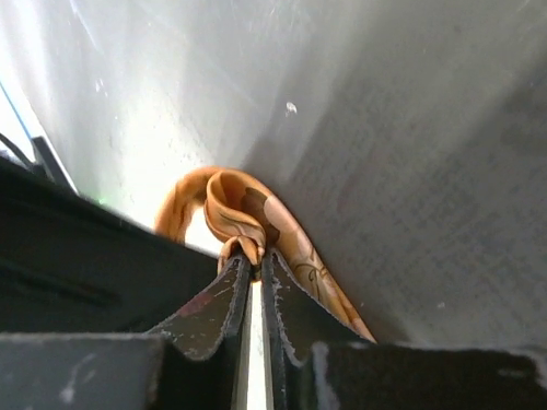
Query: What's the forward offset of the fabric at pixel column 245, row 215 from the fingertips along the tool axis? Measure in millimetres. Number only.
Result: 7
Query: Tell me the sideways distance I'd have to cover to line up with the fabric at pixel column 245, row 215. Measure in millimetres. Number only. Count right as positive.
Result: -4
